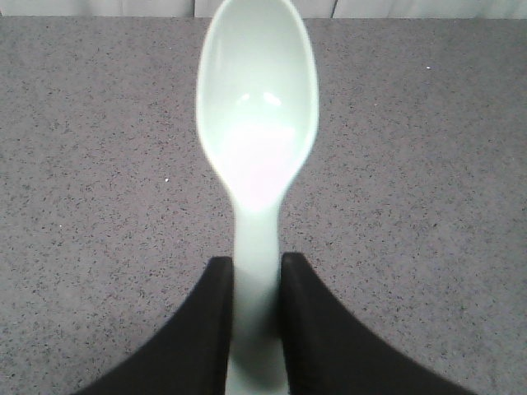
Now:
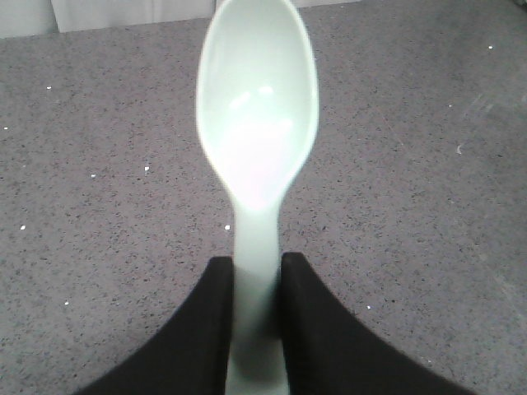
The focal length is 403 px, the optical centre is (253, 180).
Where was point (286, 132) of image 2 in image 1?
moved
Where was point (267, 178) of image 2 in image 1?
moved
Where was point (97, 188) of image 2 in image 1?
hidden
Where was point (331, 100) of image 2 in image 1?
[444, 108]
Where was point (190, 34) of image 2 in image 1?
[312, 32]
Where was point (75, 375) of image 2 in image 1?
hidden
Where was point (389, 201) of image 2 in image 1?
[499, 210]
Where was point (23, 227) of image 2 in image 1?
[168, 180]
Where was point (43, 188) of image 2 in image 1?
[184, 149]
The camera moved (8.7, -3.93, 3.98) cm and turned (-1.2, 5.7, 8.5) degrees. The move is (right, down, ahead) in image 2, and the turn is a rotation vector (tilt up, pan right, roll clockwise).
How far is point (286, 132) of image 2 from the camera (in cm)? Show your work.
Match in image 1: it moved, so can't triangulate
Depth by eye: about 13.7 cm
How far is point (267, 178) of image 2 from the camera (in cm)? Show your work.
Match in image 1: it moved, so can't triangulate
Depth by eye: about 13.3 cm
